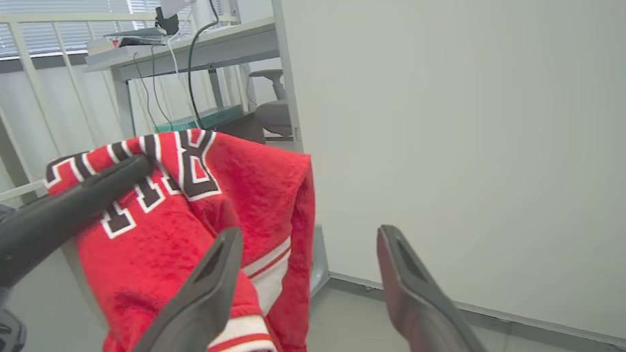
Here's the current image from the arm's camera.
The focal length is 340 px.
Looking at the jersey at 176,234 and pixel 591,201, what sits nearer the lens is the jersey at 176,234.
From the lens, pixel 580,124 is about 21 inches away.
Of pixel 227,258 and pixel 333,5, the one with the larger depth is pixel 333,5.
